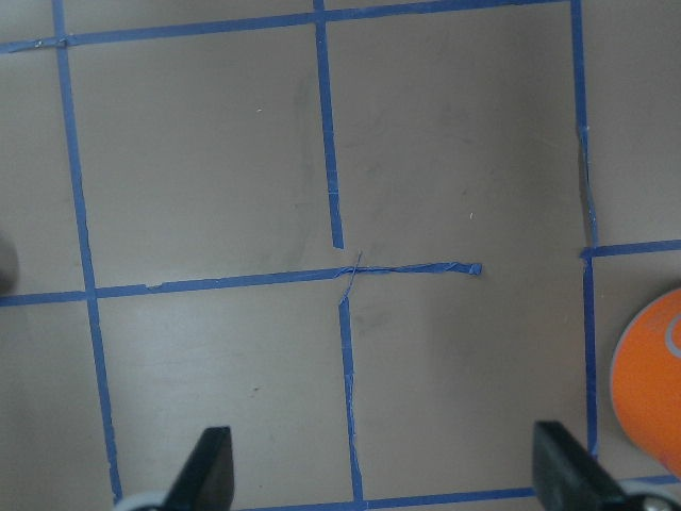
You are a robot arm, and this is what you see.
Distance of point (202, 92) from the lens (centimeters)? Format: JSON
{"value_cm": 46.2}
Could you estimate how far point (312, 432) is from the camera (centimeters)? Format: JSON
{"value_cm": 49.2}
Report the depth value at point (443, 432). [centimeters] Format: JSON
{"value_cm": 49.1}
